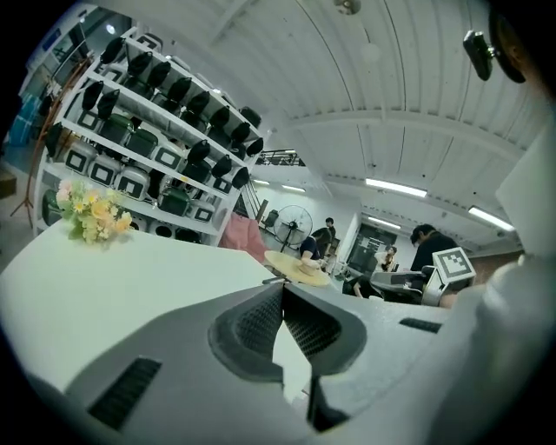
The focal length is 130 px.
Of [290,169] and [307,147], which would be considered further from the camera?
[290,169]

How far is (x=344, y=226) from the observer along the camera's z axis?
4138 millimetres

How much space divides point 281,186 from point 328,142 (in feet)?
12.097

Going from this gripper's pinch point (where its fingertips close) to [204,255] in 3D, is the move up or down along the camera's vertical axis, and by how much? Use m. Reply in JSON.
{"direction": "down", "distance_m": 0.085}

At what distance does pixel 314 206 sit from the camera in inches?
191.84

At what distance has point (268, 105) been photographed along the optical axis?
176.5 centimetres

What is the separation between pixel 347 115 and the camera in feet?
4.800

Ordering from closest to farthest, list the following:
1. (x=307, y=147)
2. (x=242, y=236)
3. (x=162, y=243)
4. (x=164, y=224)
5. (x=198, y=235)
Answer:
(x=162, y=243)
(x=164, y=224)
(x=198, y=235)
(x=242, y=236)
(x=307, y=147)

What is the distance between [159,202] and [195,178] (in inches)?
17.93

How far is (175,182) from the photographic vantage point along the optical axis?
1.380m

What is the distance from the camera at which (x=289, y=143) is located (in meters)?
2.510

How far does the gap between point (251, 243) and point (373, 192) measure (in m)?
3.514

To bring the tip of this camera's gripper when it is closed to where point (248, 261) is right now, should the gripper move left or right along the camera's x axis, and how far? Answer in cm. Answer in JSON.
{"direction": "left", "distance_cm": 16.7}

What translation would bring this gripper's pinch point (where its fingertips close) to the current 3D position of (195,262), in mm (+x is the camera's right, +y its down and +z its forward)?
(-297, 93, 283)

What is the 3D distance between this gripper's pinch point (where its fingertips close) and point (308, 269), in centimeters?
93.8

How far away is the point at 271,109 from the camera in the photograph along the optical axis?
71.73 inches

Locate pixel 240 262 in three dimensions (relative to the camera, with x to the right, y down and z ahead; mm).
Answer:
(-183, 195, 570)

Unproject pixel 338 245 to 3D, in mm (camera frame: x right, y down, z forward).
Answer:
(1924, 839, 4111)

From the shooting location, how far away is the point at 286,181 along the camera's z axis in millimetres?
5693

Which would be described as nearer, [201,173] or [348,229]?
[201,173]

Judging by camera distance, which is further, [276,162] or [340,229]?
[276,162]

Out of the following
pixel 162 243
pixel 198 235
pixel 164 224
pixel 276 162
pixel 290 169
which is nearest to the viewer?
pixel 162 243

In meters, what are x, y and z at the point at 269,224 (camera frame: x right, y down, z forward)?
(-0.451, 0.186, 5.544)

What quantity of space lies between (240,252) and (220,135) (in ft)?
4.040

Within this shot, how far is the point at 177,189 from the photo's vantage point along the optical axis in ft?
3.817

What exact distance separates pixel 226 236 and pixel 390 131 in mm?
2793

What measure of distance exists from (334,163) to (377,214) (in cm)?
260.9
